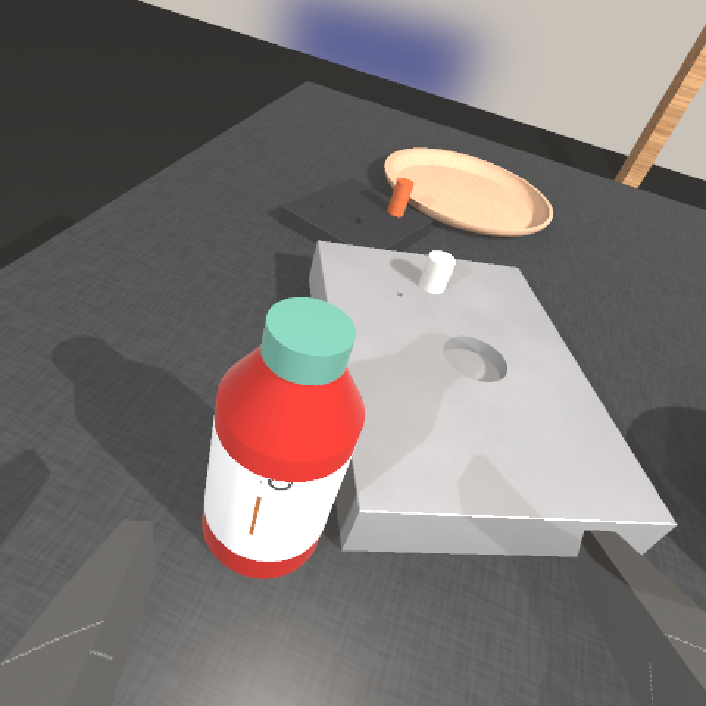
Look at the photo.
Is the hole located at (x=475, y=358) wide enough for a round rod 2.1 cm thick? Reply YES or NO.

YES

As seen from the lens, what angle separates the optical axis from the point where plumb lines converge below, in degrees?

50

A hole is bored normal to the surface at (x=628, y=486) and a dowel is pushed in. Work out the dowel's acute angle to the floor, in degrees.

90

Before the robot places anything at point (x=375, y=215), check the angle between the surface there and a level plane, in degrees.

0

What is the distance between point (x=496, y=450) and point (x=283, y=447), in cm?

13.9

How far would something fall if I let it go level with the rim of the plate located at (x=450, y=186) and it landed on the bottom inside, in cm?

1.3

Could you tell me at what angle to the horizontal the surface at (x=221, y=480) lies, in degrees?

90

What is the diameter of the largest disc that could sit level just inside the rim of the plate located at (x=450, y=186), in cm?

17.1

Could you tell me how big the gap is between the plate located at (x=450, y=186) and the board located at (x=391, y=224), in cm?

1.4

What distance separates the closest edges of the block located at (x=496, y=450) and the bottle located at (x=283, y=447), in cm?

0.9

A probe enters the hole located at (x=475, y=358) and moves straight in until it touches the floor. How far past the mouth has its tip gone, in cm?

1.0

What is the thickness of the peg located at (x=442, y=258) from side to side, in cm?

1.8

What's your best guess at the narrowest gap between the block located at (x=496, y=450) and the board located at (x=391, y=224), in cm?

1.6

